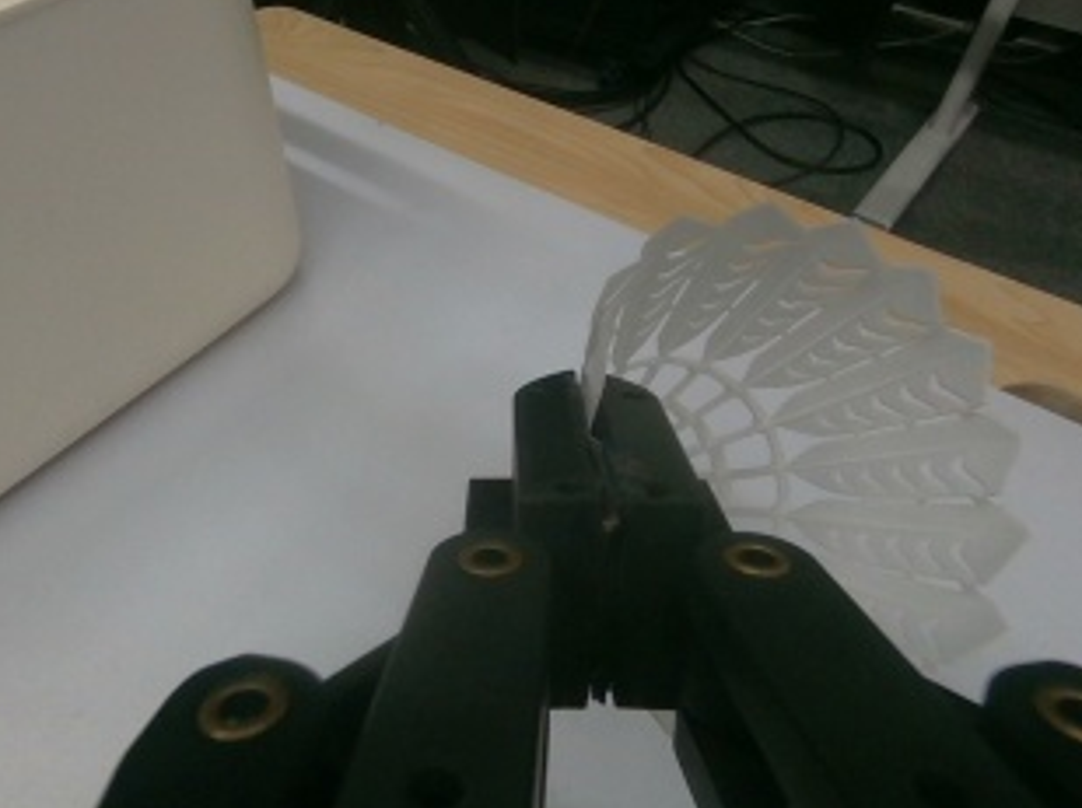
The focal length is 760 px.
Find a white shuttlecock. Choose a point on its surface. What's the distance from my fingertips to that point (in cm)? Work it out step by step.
Where the fingertips would meet: pixel (563, 441), depth ≈ 11.2 cm
White shuttlecock: pixel (814, 414), depth ≈ 15.8 cm
Ahead = object depth - fingertip depth = 15.8 - 11.2 = 4.6 cm
Right of the fingertips ≈ 5.6 cm
Down from the fingertips ≈ -0.3 cm
Straight-line distance = √(ahead² + right² + down²) = √(4.6² + 5.6² + (-0.3)²) = 7.3 cm
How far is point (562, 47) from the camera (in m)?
1.48
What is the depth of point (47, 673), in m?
0.23
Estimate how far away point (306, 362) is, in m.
0.31
